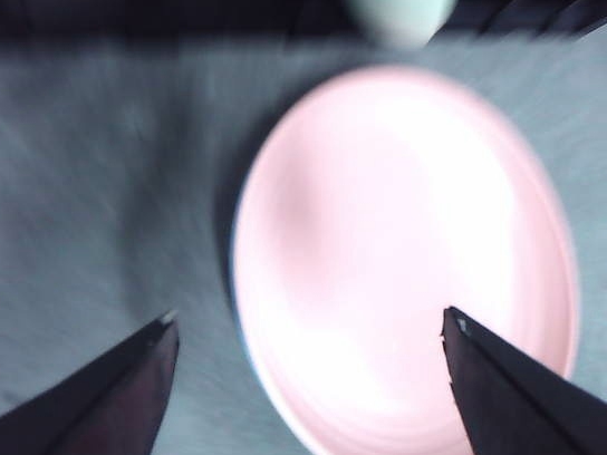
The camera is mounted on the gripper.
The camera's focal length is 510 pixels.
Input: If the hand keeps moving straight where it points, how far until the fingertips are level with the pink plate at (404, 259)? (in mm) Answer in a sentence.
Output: In the gripper's forward direction, the gap from the tips to the pink plate at (404, 259) measures 146 mm.
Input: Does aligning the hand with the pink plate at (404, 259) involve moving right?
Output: yes
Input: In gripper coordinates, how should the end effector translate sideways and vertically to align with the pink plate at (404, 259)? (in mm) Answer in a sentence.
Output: The alignment correction needed for the pink plate at (404, 259) in the gripper's own frame is 50 mm to the right and 56 mm down.
